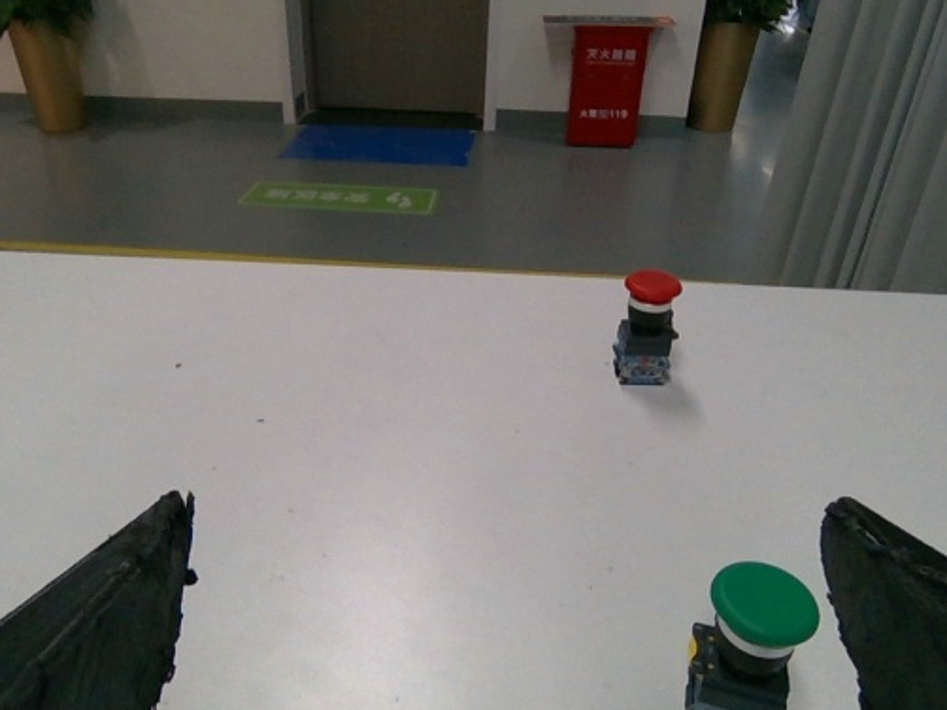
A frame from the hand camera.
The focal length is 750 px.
Find a green button. Give the pixel, then the depth in cm. (757, 654), 24.7 centimeters
At which pixel can you see a red button, and how far away, in cm? (651, 325), 50.1 centimeters
